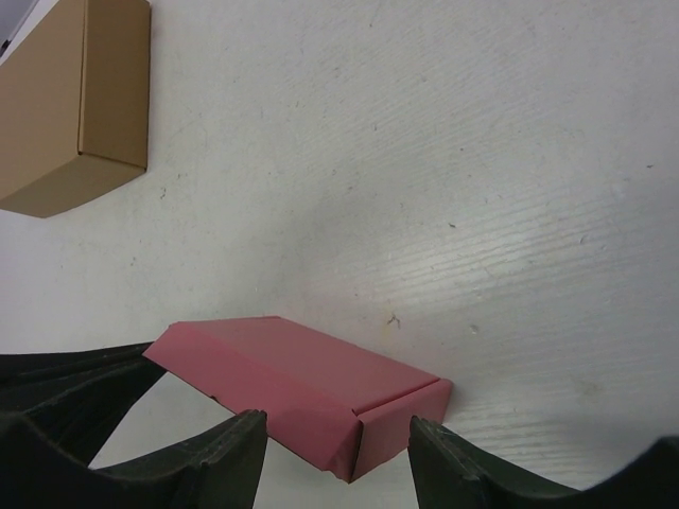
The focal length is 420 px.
(1) distance from camera to the spot at pixel (115, 402)?
Solution: about 20.3cm
(2) distance from camera to the spot at pixel (88, 103)?
Solution: about 35.8cm
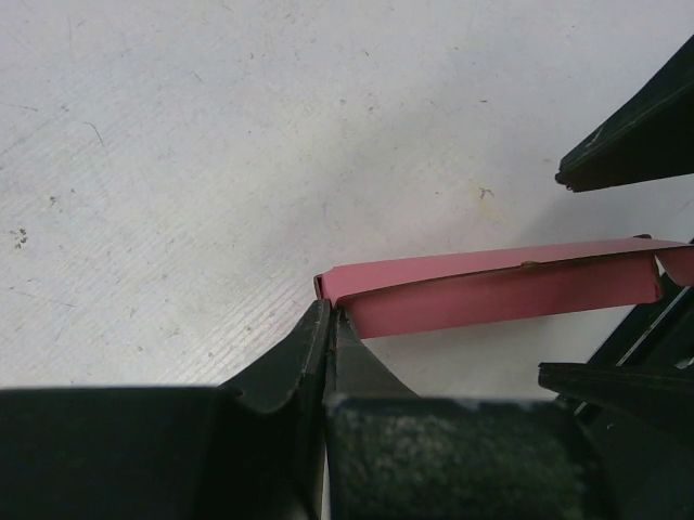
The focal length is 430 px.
(3) distance from camera to the spot at pixel (378, 278)?
Solution: about 14.8cm
(4) distance from camera to the spot at pixel (452, 180)?
Solution: about 25.0cm
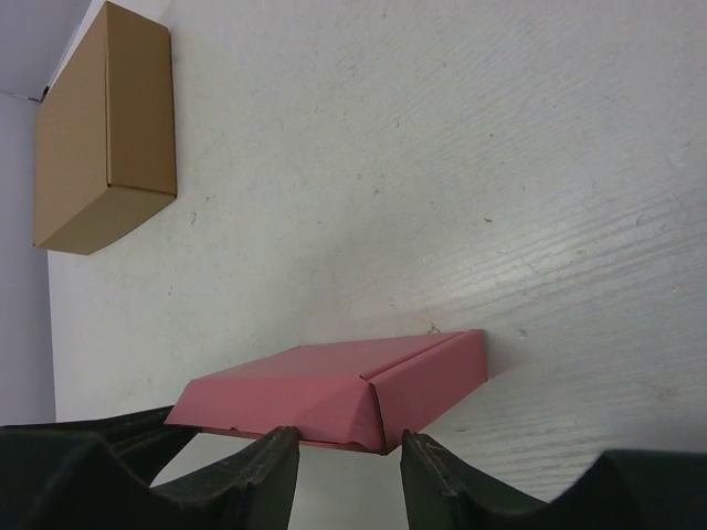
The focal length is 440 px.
(5) distance from camera to the spot at pixel (197, 264)?
Solution: about 38.1cm
(6) distance from camera to the spot at pixel (196, 416)?
Solution: about 19.2cm
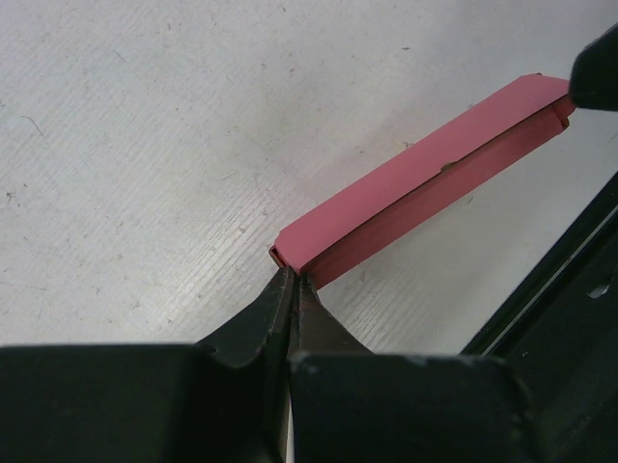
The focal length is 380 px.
(7) distance from camera to the spot at pixel (140, 207)?
Solution: about 22.9cm
(8) distance from camera to the spot at pixel (177, 275)?
Solution: about 22.8cm
